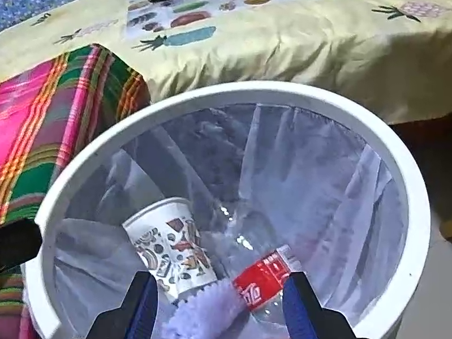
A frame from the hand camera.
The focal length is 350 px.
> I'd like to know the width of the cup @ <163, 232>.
5.3 centimeters
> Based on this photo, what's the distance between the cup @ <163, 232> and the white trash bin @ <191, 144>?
8.1 centimeters
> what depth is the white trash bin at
30.2 centimeters
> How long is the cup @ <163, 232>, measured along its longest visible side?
7.8 centimeters
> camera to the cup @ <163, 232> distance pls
28.4 centimeters
